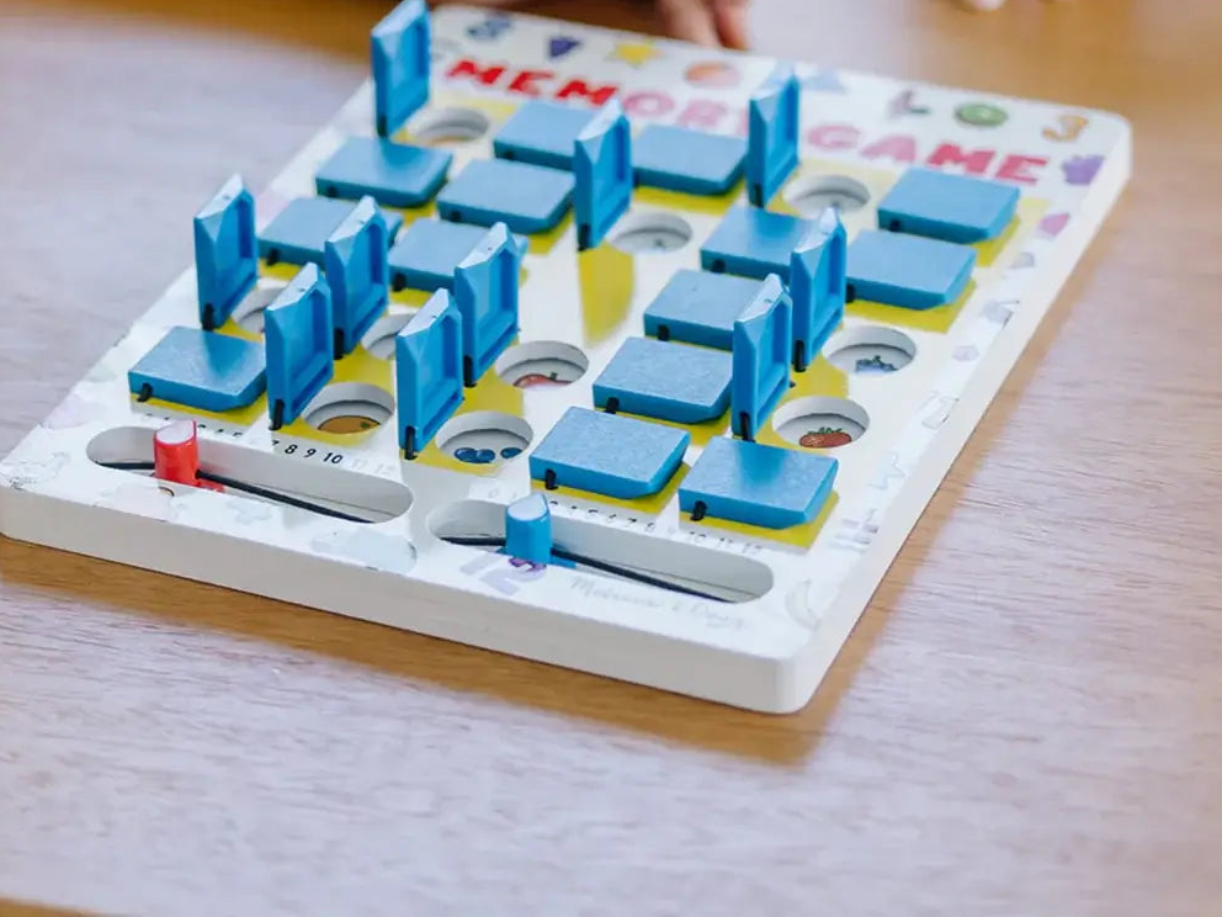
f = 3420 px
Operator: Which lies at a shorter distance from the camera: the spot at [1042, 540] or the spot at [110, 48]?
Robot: The spot at [1042, 540]
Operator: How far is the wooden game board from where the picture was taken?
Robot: Approximately 899 mm
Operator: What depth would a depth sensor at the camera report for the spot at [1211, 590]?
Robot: Approximately 818 mm
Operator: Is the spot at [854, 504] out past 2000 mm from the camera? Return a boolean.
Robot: False
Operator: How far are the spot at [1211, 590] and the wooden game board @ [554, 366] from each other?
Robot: Approximately 184 mm
